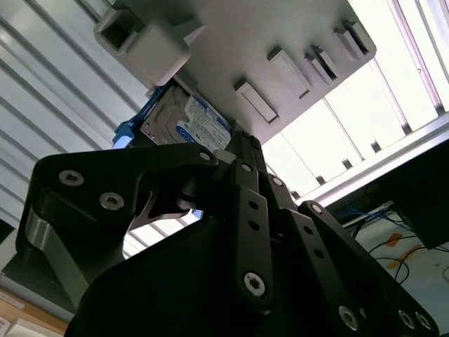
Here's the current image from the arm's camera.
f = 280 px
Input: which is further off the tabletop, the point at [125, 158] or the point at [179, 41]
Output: The point at [125, 158]
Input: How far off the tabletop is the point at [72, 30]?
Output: About 0mm
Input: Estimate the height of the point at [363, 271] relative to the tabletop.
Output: About 253mm
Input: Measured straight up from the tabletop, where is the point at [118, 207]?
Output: About 255mm
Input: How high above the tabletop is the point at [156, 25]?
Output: About 143mm
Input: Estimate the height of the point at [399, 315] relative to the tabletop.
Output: About 269mm
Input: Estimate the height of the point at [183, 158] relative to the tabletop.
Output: About 221mm
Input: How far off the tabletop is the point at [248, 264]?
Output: About 267mm
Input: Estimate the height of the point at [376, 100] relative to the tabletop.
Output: About 0mm
